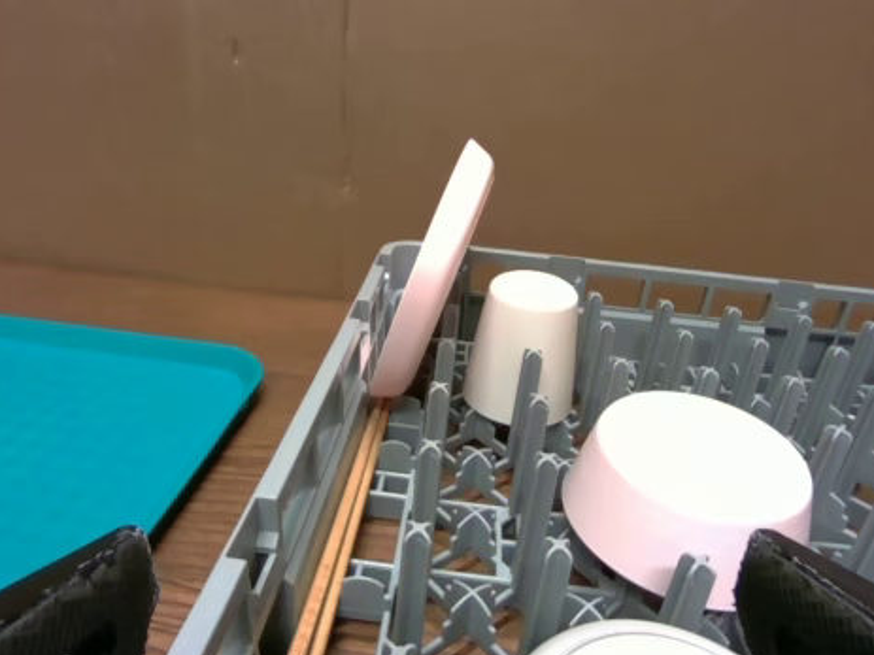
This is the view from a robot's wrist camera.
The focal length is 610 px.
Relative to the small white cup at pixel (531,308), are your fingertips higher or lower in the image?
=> Lower
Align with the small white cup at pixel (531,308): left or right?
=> Right
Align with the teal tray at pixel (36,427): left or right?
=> Left
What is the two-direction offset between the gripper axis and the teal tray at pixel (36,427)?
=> 27.3 cm to the left / 15.2 cm down
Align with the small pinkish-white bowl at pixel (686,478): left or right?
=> Right
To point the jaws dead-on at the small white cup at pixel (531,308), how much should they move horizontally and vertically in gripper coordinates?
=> 5.1 cm to the right / 6.7 cm down
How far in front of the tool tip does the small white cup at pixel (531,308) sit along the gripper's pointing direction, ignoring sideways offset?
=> 27.2 cm
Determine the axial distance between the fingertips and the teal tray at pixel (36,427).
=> 27.0 cm
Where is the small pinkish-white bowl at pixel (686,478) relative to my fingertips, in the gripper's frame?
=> 10.4 cm to the right / 9.5 cm down / 14.5 cm forward
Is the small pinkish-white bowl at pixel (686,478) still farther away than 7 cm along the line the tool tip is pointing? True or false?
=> True
